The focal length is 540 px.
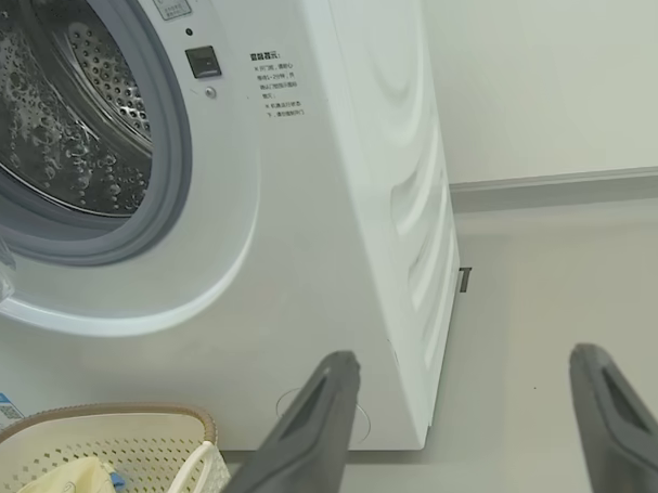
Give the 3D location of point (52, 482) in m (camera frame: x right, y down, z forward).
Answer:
(-0.290, 0.253, 0.636)

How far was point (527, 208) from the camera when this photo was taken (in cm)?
111.5

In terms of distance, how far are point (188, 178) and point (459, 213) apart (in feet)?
2.483

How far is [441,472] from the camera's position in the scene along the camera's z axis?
23.76 inches

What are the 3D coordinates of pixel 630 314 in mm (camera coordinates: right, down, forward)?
(447, 100, 742)

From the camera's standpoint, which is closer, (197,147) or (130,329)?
(197,147)

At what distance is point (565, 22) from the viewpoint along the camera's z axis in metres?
0.904

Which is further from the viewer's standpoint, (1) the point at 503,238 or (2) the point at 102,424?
(1) the point at 503,238

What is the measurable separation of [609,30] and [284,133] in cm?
74.0

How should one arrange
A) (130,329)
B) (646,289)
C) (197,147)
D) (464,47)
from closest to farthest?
(197,147), (130,329), (646,289), (464,47)

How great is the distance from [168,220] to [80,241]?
10.8cm

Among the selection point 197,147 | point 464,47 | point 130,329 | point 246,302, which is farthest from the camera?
point 464,47

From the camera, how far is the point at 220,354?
60.0 cm

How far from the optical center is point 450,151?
3.522ft

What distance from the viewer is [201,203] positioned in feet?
1.715

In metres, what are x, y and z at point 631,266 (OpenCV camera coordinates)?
(0.508, 0.029, 0.844)

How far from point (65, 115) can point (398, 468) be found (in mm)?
559

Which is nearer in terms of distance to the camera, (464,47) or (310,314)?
(310,314)

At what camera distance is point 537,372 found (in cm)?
69.5

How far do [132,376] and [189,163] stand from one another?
0.285 metres

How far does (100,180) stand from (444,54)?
0.614m

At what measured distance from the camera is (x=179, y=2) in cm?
42.9

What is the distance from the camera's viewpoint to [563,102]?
97.0cm
